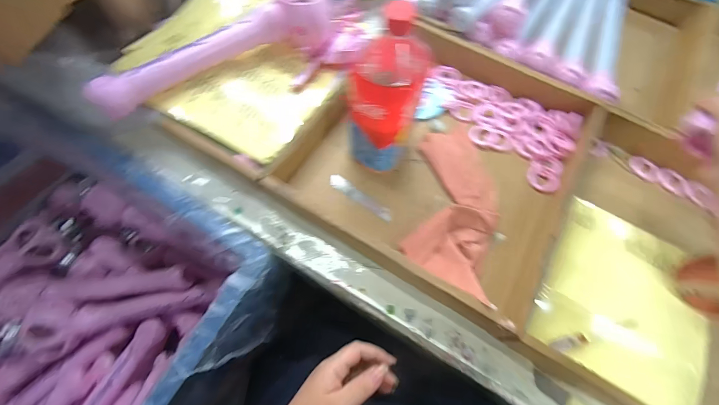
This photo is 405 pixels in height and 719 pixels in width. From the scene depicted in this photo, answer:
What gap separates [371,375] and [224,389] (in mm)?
302

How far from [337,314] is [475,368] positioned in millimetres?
305

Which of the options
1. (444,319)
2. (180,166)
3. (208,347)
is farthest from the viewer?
(180,166)

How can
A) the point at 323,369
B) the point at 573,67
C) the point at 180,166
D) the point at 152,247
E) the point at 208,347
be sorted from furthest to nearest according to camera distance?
the point at 152,247 → the point at 573,67 → the point at 180,166 → the point at 208,347 → the point at 323,369

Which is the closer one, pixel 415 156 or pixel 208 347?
pixel 208 347

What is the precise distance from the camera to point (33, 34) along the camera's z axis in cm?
35.8

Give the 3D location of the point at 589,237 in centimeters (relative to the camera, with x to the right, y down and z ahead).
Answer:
(31.0, 4.8, 44.6)

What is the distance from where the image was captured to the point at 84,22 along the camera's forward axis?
16.63 inches

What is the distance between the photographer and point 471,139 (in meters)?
0.507

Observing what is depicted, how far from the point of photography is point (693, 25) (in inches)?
22.99

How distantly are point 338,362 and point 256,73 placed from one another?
40.5 centimetres

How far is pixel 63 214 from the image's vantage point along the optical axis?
26.75 inches

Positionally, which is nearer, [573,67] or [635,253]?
[635,253]

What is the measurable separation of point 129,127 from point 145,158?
2.71 inches

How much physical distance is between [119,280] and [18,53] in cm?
43.9

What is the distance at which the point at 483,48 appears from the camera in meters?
0.525

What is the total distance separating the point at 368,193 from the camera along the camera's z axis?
0.468m

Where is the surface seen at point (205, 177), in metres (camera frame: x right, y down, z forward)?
(-0.215, -0.035, 0.465)

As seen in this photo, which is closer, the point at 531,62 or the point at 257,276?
the point at 257,276

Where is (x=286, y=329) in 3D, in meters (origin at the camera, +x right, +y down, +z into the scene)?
(-0.120, 0.210, 0.552)

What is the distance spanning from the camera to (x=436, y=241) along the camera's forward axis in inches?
16.73

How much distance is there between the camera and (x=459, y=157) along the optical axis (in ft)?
1.616

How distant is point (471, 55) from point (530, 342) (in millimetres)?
463
